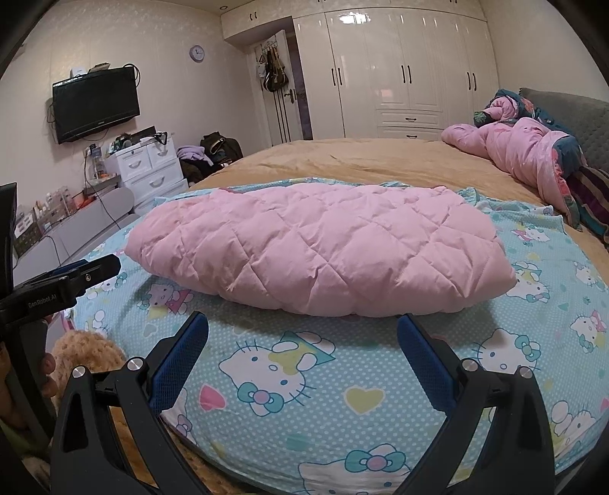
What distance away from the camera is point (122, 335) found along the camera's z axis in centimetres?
27.3

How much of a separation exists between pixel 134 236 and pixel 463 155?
59.26 inches

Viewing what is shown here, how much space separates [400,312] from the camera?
0.219 meters

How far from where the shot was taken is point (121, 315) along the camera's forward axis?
0.307 m

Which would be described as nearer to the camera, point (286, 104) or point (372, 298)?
point (372, 298)

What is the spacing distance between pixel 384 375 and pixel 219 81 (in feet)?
10.660

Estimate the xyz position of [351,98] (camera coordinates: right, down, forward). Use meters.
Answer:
(0.560, -1.723, 2.213)

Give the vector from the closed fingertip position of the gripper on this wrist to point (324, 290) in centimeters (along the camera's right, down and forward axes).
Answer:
(2.1, 0.4, 10.5)

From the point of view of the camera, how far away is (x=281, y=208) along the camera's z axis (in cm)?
34.3

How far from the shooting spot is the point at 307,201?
0.346 meters

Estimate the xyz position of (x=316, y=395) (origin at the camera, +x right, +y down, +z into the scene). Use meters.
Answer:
(0.013, 0.137, 0.192)

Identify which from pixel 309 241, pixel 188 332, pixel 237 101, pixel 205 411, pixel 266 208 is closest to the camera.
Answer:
pixel 188 332

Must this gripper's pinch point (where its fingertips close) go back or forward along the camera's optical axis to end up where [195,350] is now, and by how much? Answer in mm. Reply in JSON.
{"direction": "back", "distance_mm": 34}

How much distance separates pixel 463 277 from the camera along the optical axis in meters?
0.186

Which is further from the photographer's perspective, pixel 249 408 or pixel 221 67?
pixel 221 67

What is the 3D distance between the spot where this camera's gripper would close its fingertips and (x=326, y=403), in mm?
120

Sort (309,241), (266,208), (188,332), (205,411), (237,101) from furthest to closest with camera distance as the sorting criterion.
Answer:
(237,101) → (266,208) → (309,241) → (205,411) → (188,332)

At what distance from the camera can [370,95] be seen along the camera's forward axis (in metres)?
2.116

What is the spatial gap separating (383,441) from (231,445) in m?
0.135

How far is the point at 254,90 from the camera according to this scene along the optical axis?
9.573ft

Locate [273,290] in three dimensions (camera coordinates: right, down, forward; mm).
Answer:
(-31, 44, 252)

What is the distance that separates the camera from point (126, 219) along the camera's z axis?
1.180 metres

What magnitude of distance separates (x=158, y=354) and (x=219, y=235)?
0.756 feet

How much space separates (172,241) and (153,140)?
1.599 metres

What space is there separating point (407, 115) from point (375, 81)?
0.520 meters

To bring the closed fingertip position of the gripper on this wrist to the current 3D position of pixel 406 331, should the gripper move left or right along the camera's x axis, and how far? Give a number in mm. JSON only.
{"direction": "right", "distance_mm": 49}

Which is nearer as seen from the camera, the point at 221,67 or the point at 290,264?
the point at 290,264
